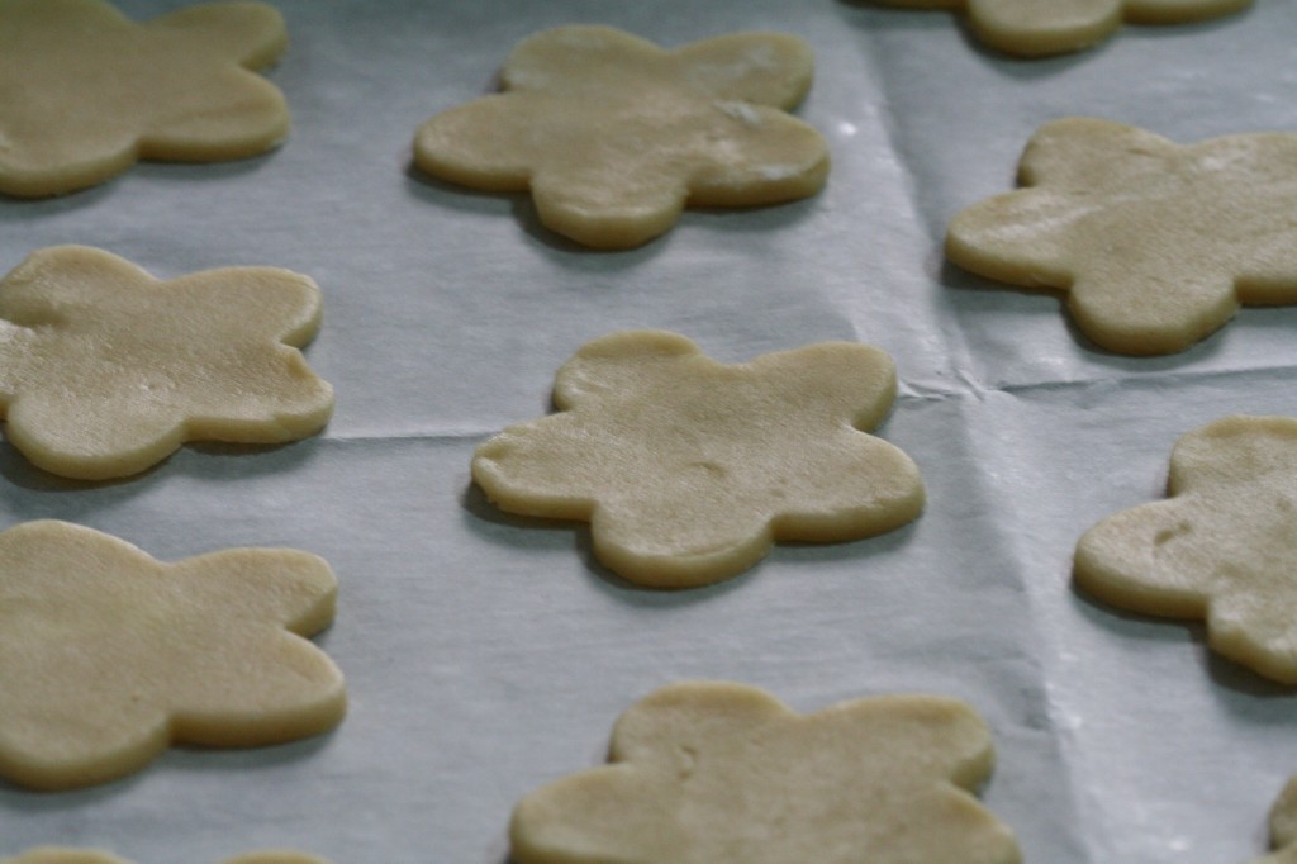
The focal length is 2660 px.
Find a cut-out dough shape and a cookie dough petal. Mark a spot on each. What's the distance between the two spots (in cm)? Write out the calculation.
Cut-out dough shape: pixel (706, 455), depth: about 42.1 cm
Cookie dough petal: pixel (679, 536), depth: about 40.7 cm
Gap across the image: about 1.3 cm
Depth gap = 42.1 - 40.7 = 1.4 cm
Distance = sqrt(gap across the image^2 + depth gap^2) = sqrt(1.3^2 + 1.4^2) = 1.9 cm
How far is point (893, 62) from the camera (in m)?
0.528
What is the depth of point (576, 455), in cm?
42.4
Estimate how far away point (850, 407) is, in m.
0.429
